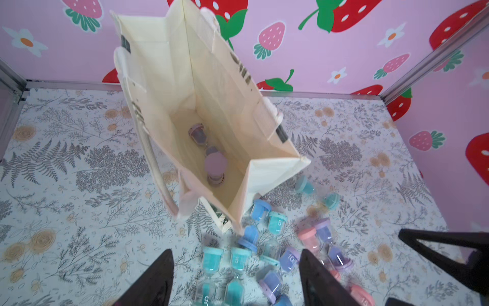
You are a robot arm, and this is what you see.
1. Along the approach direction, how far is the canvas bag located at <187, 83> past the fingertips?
~33.1 cm
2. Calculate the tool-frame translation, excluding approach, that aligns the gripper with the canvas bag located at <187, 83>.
left by 10.9 cm, up by 5.7 cm
